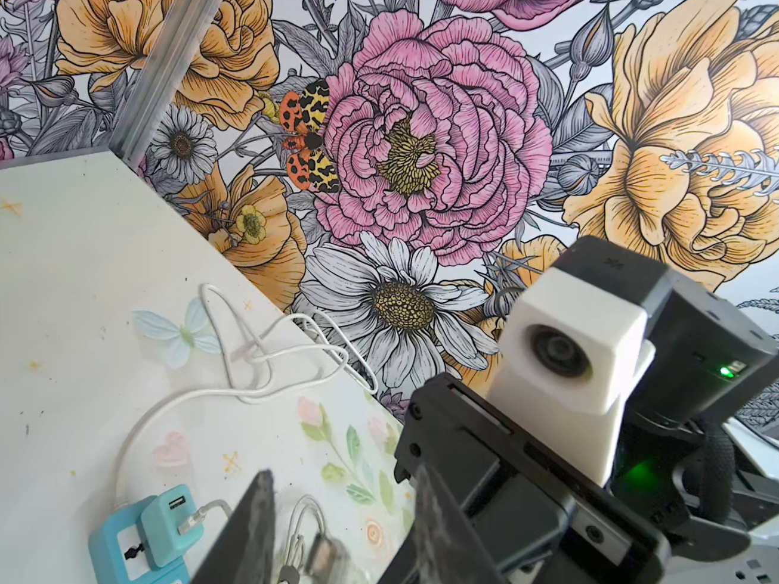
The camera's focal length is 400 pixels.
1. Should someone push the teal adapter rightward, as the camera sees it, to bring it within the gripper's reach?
yes
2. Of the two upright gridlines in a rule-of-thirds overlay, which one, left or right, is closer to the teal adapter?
left
